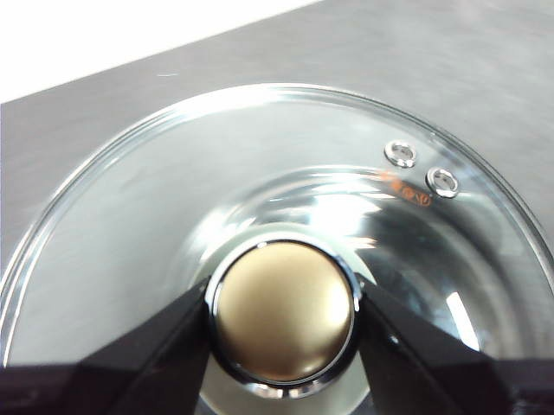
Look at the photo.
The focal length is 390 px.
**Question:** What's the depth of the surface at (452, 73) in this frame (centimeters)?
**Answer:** 60.0

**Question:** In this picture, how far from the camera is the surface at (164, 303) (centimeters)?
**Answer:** 39.7

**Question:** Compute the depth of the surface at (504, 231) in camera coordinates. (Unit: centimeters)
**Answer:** 19.1

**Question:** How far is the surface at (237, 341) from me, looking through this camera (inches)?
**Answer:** 4.0

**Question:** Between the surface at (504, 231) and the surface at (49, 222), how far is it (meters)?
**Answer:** 0.208

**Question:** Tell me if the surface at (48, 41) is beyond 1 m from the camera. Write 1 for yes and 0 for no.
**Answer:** 0

